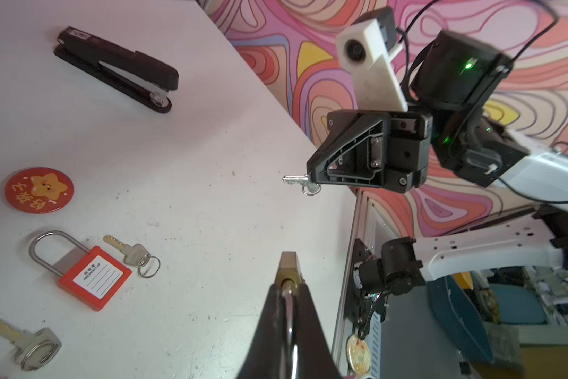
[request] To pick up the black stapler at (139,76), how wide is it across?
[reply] roughly 2.3 inches
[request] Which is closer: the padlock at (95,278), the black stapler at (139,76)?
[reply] the padlock
